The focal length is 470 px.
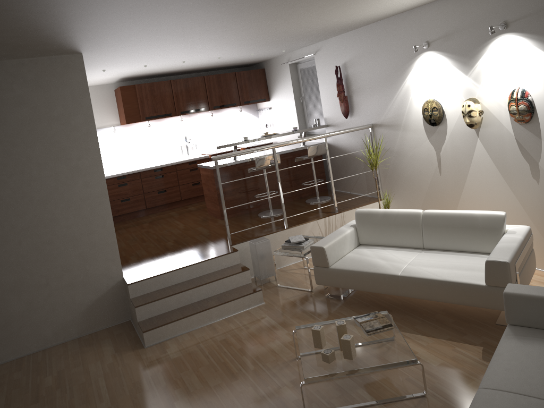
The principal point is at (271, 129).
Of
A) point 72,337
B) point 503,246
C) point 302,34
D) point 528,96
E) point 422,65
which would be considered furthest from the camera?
point 302,34

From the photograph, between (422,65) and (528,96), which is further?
(422,65)

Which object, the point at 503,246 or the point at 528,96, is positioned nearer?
the point at 503,246

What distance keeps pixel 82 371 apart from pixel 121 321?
87 cm

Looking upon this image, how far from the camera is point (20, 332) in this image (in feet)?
14.5

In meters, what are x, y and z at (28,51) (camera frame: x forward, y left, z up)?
(4.15, 2.17, 0.70)

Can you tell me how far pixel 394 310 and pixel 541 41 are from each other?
2.70 m

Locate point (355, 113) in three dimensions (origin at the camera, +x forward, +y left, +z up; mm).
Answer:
(6645, -1188, 231)

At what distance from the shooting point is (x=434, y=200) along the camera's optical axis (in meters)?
5.55

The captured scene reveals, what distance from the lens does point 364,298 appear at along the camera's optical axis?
4.48m

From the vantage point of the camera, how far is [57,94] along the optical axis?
15.1 feet

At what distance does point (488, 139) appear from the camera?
4.74 metres

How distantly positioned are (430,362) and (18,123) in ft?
13.5

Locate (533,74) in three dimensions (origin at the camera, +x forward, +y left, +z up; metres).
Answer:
(4.20, -2.36, 0.50)

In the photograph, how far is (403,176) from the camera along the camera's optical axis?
596 cm

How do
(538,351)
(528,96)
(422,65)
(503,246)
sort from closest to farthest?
(538,351) < (503,246) < (528,96) < (422,65)

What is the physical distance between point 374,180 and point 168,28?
12.2 feet

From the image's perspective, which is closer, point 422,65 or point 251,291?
point 251,291

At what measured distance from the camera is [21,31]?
3.38 m

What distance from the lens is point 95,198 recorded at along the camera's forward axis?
4.74 meters

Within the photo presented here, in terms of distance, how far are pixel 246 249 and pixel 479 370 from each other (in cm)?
289

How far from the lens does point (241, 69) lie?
9.42 m

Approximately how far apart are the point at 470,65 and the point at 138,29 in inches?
129
